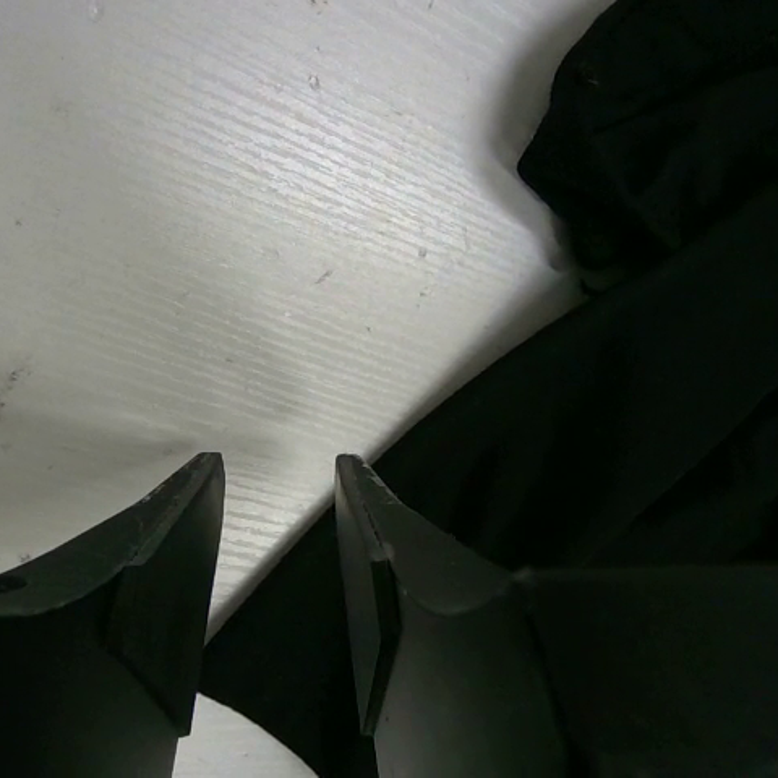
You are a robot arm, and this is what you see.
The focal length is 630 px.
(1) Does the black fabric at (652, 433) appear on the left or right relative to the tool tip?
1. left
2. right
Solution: 2
